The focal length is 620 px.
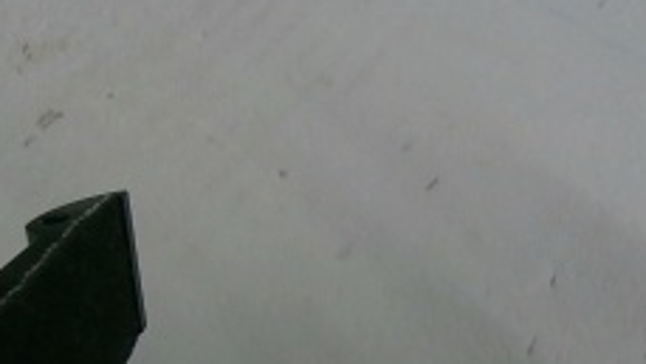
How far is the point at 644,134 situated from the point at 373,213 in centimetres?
8.3

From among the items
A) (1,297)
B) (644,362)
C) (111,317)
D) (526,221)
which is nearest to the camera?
(1,297)

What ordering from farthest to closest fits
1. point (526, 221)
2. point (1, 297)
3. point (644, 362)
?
point (526, 221) → point (644, 362) → point (1, 297)

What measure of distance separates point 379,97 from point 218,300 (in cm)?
7.9

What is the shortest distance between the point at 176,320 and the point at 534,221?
10.2 centimetres

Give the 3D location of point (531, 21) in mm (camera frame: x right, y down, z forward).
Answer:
(69, -53, 199)

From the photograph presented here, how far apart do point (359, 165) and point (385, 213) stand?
0.058ft

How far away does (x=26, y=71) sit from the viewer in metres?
0.22

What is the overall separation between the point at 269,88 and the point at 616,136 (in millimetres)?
108

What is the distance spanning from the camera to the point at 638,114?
178 millimetres

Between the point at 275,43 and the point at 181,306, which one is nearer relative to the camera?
the point at 181,306

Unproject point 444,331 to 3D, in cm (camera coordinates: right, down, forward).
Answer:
(3.1, 3.9, 15.6)

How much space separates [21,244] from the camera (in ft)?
0.61

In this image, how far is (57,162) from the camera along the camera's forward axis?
19.8cm

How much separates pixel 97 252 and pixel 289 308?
0.09m

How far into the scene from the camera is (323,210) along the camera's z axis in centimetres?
17.7

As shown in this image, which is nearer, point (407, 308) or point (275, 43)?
point (407, 308)

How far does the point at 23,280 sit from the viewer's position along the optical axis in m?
0.07

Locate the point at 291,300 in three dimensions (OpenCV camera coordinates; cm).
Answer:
(-0.8, 3.2, 16.6)

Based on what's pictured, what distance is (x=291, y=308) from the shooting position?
6.49 inches

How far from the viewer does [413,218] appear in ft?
0.56

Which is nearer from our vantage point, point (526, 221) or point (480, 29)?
point (526, 221)

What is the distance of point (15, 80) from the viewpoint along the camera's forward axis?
21.7 centimetres
